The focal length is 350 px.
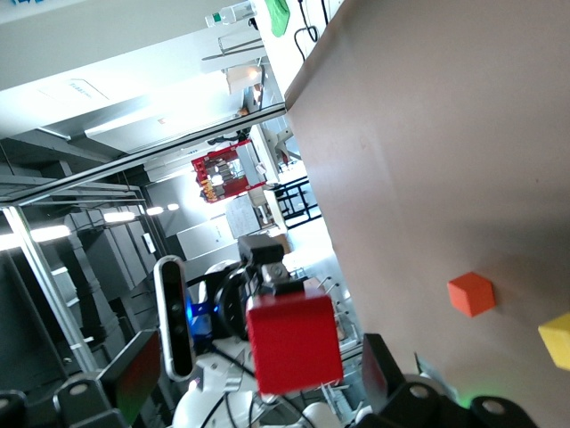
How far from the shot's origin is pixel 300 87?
1.193 meters

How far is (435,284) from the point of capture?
755 mm

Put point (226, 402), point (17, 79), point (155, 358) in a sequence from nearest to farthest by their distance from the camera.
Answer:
point (155, 358), point (226, 402), point (17, 79)

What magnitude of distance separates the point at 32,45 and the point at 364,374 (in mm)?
3113

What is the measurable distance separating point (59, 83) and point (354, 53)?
268.4cm

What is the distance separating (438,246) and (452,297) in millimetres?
121

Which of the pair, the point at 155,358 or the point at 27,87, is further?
the point at 27,87

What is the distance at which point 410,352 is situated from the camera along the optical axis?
1092 millimetres

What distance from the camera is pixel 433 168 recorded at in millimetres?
608

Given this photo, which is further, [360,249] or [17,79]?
[17,79]

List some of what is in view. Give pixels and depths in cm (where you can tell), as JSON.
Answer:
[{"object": "red block", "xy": [294, 344], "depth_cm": 22.6}, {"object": "yellow cube", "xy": [557, 339]}, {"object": "orange cube", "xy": [470, 294], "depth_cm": 55.7}]

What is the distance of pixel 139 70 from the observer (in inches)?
110.55

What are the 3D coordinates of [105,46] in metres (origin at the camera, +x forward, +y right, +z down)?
(2.448, -1.304, -1.209)

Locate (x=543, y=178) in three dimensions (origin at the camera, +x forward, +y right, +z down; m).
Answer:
(0.400, 0.300, -0.043)

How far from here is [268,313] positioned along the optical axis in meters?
0.226

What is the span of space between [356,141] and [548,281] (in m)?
0.547

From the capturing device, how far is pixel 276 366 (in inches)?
8.82

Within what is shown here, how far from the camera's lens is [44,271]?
138.8cm
